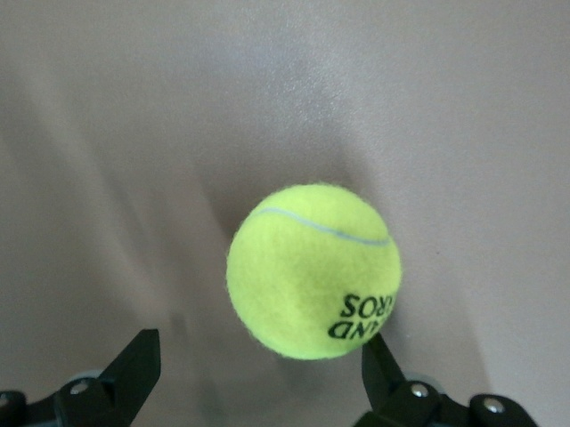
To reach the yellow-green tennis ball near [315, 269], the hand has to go right.
